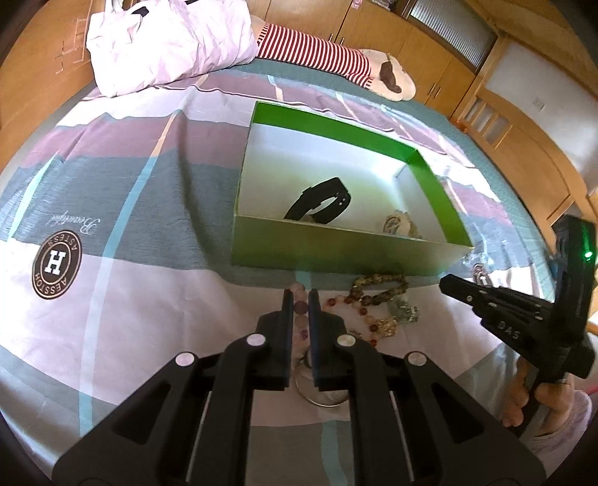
Input: Work out how far the bed at (131, 299) is from the camera's viewpoint. Answer in inches. Answer in a sentence.
Output: The depth is 6.0 in.
Input: How far back from the lens is the green box at (336, 251) in inches? Tell me briefly.
Output: Roughly 7.7 in.
Input: Depth estimate for the point at (229, 311), please. Answer in inches. Tell me briefly.
Output: Approximately 7.0 in.
Input: how far away is the point at (429, 92) from the camera in this shot
Answer in inches. Tell me briefly.
Output: Depth: 43.5 in.
Input: dist the bed at (131, 299) to the point at (229, 311) in inches? Tell me briefly.
Output: 3.5 in or so.
Input: Seen from the camera, which is farther off, the point at (294, 222) or the point at (330, 159)? Answer in a sentence.
Output: The point at (330, 159), it's more distant.
